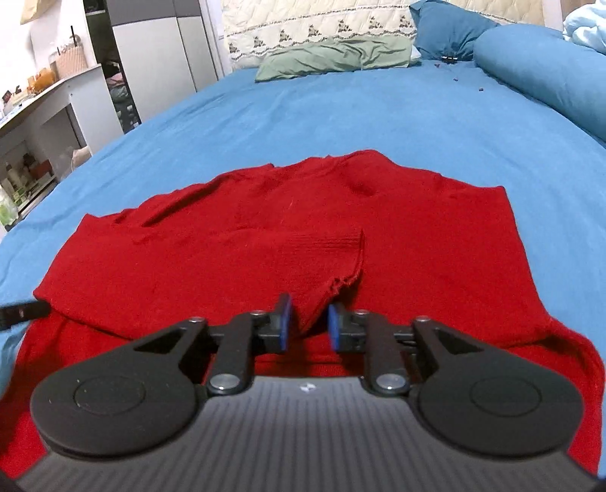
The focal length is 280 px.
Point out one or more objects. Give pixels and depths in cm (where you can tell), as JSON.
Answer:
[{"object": "green pillow", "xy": [333, 56], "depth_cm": 87.3}, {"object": "ribbed cuff", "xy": [333, 257]}, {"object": "blue pillow", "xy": [450, 27], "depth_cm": 87.4}, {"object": "blue bolster", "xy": [541, 72]}]

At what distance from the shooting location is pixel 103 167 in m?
0.492

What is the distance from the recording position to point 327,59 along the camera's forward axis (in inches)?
34.90

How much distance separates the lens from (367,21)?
3.326 feet

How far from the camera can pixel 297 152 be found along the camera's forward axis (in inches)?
13.48

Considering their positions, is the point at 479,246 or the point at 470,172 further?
the point at 470,172

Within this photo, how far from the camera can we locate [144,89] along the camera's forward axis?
3.177 feet

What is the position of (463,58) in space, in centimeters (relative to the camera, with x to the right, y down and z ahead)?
(66.8, -81.1, 90.0)

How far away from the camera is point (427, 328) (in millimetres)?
86

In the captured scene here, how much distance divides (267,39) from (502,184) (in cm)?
136.2

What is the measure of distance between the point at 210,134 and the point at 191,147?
69 mm

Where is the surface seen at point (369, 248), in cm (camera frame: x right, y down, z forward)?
(3.7, 0.2, 17.4)

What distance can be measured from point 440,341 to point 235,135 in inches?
19.35

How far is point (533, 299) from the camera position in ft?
0.394

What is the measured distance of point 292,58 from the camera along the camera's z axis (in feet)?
2.965

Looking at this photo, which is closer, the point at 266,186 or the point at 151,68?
the point at 266,186

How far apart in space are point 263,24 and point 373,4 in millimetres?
544

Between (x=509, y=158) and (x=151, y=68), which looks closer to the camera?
(x=509, y=158)
